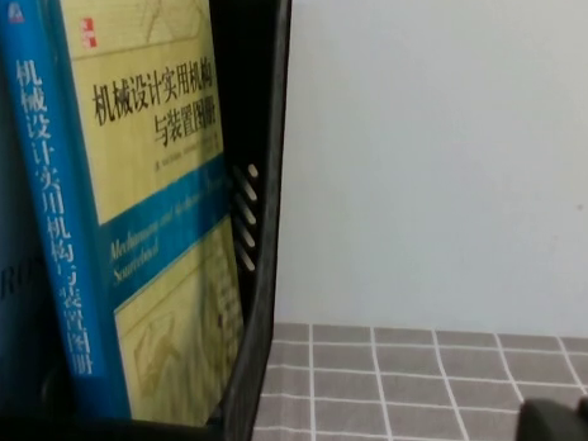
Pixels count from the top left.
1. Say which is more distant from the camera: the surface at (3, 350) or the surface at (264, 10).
the surface at (264, 10)
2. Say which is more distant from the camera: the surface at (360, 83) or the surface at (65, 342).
the surface at (360, 83)
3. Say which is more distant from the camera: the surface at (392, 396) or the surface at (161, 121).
the surface at (392, 396)
